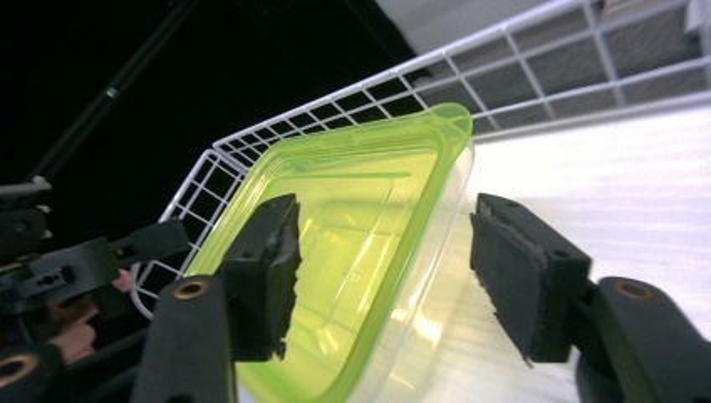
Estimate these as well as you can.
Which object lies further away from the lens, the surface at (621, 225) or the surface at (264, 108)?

surface at (264, 108)

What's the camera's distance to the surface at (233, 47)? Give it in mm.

1212

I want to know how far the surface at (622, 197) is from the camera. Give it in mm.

125

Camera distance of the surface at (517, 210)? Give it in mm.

89

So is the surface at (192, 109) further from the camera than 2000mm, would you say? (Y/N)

N

